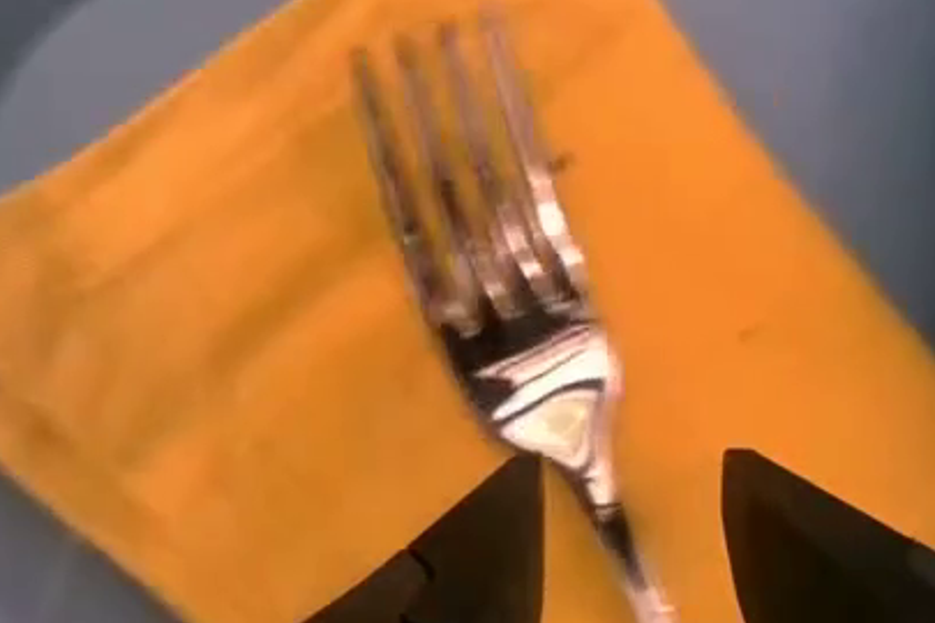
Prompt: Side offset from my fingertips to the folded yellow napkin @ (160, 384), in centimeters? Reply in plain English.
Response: The lateral move that lines the hand up with the folded yellow napkin @ (160, 384) is 7.0 centimeters left.

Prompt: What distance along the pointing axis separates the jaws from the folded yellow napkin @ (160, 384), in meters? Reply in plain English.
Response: In the pointing direction, the distance still to close between the jaws and the folded yellow napkin @ (160, 384) is 0.006 meters.

